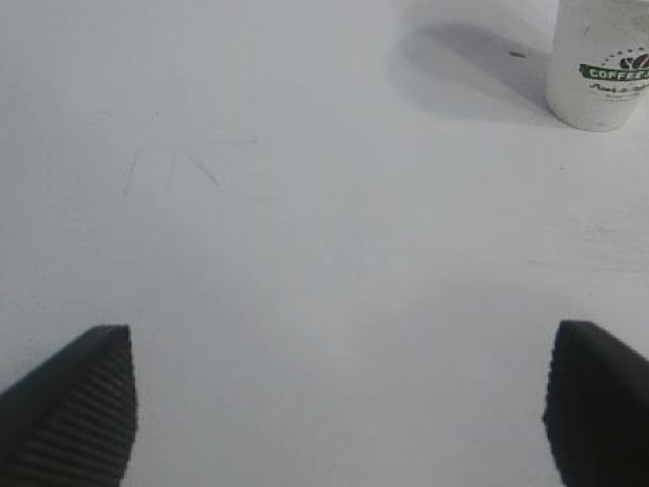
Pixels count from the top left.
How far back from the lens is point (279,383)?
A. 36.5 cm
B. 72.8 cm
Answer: A
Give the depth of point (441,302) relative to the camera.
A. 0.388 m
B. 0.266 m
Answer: A
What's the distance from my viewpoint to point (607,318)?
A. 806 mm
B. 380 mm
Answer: B
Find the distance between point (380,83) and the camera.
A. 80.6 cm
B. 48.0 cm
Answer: B
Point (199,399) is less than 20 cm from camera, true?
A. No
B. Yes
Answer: A
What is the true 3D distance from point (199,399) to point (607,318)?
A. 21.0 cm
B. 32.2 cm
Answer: A
